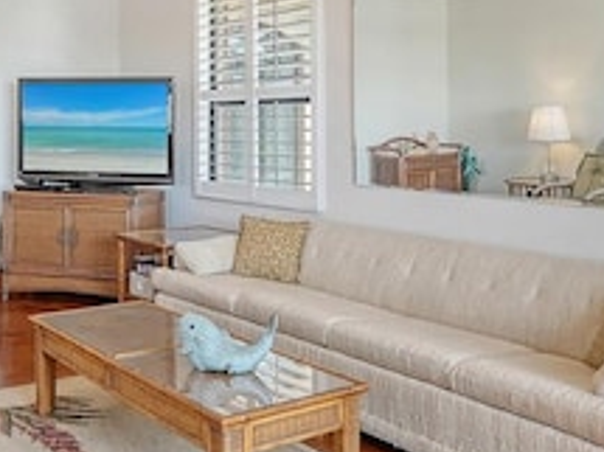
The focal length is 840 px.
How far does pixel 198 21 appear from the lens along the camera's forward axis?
230 inches

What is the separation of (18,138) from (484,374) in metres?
4.47

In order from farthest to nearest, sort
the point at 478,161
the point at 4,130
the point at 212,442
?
the point at 4,130 > the point at 478,161 > the point at 212,442

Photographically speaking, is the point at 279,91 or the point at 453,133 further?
the point at 279,91

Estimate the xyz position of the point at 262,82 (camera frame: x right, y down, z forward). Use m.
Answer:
(-0.26, -0.93, 5.30)

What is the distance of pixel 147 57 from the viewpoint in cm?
647

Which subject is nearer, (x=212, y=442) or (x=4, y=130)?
(x=212, y=442)

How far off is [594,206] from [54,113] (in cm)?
410

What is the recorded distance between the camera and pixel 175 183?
626 cm

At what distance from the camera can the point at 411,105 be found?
4.35m

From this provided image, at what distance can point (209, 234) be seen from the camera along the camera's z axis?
219 inches

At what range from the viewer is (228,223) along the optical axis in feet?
18.9

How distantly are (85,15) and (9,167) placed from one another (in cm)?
139

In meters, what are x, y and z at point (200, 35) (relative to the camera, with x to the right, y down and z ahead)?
(-0.73, -1.37, 5.85)

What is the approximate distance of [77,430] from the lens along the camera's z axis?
3485mm

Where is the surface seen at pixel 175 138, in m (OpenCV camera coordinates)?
(-0.96, -0.66, 6.16)

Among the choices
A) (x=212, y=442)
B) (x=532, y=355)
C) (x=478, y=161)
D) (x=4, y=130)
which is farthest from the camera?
(x=4, y=130)

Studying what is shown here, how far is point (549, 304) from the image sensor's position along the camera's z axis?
348 centimetres

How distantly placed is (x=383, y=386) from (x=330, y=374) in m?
0.50

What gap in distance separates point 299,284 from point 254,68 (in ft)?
5.16

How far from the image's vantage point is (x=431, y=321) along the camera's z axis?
12.6 feet

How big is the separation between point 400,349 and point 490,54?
1.47 meters

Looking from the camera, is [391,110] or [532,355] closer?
[532,355]
